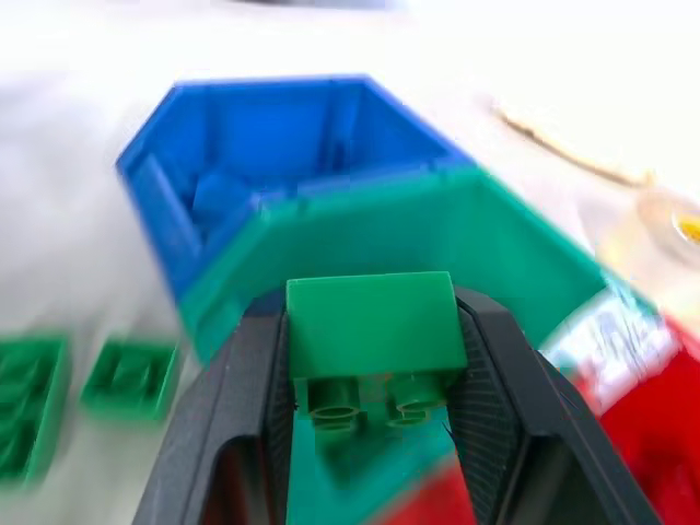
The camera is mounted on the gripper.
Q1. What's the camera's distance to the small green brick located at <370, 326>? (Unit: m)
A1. 0.077 m

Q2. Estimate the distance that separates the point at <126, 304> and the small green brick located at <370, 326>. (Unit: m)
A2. 0.176 m

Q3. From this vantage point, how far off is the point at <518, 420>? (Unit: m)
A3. 0.058 m

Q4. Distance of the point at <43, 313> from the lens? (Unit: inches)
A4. 7.9 in

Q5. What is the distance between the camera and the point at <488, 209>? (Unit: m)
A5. 0.225 m

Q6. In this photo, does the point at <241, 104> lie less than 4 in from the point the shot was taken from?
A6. No

